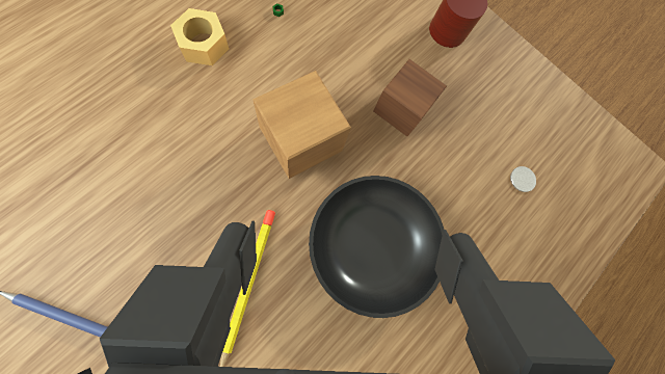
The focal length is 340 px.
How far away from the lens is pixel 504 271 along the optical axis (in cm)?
28.5

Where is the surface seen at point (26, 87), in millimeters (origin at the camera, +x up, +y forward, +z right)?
(81, 280, -250)

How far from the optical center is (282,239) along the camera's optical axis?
10.73 inches

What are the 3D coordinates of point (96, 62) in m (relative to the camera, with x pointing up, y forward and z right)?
(0.106, 0.292, -0.201)

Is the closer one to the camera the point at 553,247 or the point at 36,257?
the point at 36,257

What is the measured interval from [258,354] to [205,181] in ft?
0.455

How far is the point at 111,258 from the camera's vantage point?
0.256 m

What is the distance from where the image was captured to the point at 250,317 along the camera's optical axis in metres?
0.256

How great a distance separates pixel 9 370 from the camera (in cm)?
23.2

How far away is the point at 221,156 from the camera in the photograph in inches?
11.17

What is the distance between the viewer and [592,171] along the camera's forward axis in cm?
31.7

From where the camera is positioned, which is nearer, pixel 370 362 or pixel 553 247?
pixel 370 362

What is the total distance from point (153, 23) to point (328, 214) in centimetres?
23.3

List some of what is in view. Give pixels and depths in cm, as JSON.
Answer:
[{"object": "cube", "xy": [301, 124], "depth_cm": 24.2}, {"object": "nut", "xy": [195, 27], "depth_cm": 30.0}, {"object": "pencil", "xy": [244, 299], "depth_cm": 25.2}, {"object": "coin", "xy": [523, 179], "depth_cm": 30.5}, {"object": "pen", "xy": [55, 313], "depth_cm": 23.7}, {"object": "bowl", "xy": [376, 246], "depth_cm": 27.5}]

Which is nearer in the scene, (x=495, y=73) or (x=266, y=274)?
(x=266, y=274)

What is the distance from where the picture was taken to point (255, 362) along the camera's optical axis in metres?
0.249

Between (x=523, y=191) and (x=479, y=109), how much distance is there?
0.276 ft

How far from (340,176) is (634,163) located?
0.280 metres
